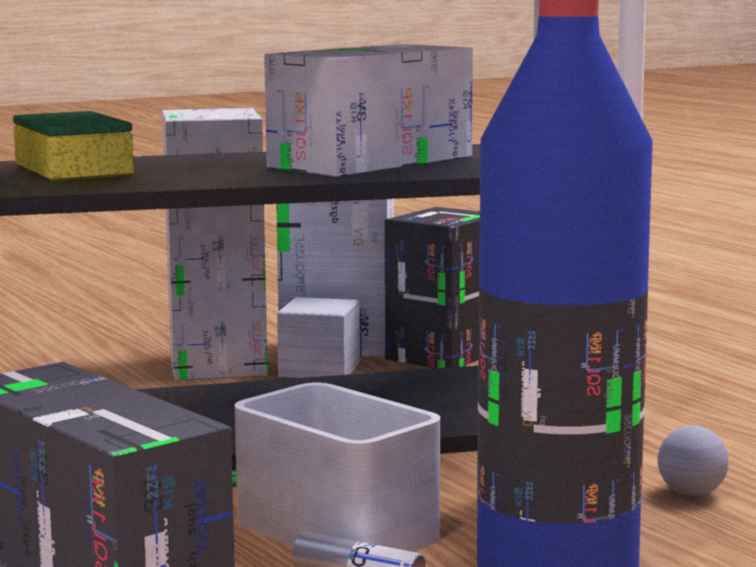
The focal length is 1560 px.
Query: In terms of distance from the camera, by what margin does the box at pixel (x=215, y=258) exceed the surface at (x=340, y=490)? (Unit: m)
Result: 0.358
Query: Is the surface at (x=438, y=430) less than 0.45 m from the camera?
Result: no
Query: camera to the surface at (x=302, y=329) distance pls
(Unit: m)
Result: 1.205
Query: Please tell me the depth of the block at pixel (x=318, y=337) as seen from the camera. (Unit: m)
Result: 1.204
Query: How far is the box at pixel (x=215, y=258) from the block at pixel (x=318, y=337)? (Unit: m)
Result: 0.100
